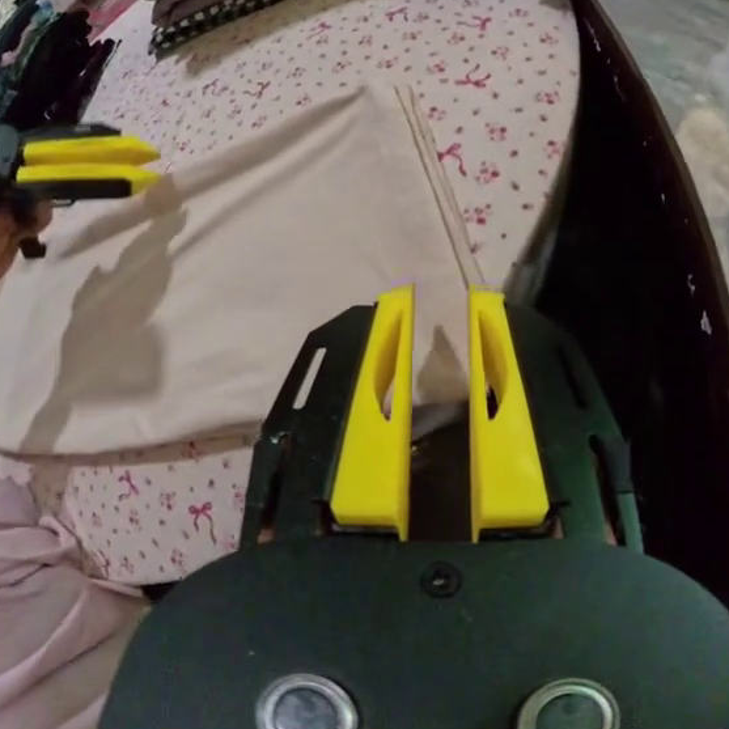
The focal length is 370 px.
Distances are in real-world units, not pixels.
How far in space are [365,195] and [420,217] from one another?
0.053 meters

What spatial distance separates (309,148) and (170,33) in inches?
17.44

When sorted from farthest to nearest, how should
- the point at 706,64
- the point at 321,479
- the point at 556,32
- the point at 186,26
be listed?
the point at 186,26 → the point at 556,32 → the point at 706,64 → the point at 321,479

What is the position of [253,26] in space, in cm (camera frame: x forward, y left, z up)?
(36.9, 18.6, 45.6)

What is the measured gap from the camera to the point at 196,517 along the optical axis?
0.280 metres

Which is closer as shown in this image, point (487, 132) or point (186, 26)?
point (487, 132)

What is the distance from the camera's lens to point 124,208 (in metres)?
0.354

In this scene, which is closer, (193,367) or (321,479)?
(321,479)

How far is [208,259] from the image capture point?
305 millimetres

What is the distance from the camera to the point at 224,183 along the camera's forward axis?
315mm

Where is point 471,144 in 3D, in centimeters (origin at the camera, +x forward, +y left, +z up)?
(23.8, -7.8, 16.7)

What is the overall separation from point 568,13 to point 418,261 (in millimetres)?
329

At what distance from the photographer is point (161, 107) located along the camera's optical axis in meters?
0.394

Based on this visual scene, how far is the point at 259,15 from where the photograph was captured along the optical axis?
373mm

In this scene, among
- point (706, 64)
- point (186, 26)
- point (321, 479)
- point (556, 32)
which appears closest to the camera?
point (321, 479)

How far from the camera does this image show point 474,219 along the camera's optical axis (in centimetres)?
23.1

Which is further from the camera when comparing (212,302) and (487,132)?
(212,302)

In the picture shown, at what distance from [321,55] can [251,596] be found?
1.470 ft

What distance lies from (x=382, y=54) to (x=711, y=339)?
1.264 feet

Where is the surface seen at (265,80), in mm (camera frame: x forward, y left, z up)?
(329, 128, 307)

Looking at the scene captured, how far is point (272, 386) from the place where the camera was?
26.6cm

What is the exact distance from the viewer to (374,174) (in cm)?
26.1

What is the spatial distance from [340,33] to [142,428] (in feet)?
1.486
